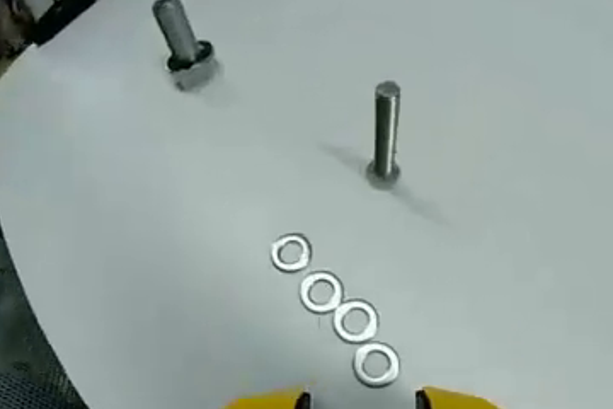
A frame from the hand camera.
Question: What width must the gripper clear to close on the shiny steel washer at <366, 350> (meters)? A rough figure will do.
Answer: 0.02 m

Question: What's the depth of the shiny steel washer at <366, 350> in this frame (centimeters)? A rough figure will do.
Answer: 14 cm

